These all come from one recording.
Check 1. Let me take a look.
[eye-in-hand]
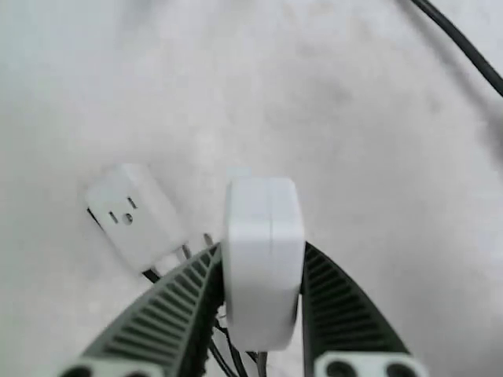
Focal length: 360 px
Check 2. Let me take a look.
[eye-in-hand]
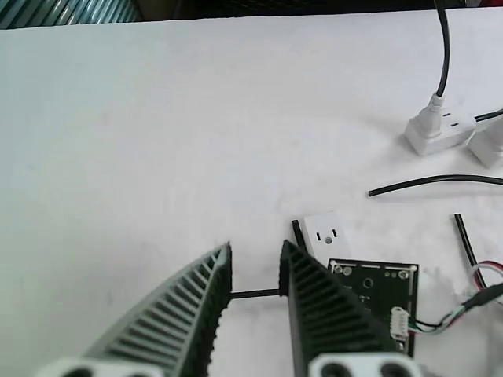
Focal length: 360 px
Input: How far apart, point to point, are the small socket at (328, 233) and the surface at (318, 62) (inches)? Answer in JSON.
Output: {"result_in": 6.4}
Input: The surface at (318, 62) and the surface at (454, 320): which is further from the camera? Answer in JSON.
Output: {"result": "surface at (318, 62)"}
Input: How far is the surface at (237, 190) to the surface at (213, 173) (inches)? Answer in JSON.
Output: {"result_in": 1.0}
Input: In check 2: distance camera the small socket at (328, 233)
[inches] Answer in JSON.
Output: {"result_in": 9.7}
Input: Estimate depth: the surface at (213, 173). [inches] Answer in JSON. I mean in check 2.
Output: {"result_in": 11.1}
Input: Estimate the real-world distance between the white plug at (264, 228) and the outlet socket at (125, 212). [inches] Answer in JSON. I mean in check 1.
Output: {"result_in": 3.5}
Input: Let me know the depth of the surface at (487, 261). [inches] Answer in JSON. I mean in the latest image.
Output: {"result_in": 9.2}
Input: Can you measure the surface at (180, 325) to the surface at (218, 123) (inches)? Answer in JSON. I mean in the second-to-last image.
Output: {"result_in": 3.8}
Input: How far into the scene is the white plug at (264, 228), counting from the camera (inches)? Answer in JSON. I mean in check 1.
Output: {"result_in": 4.1}
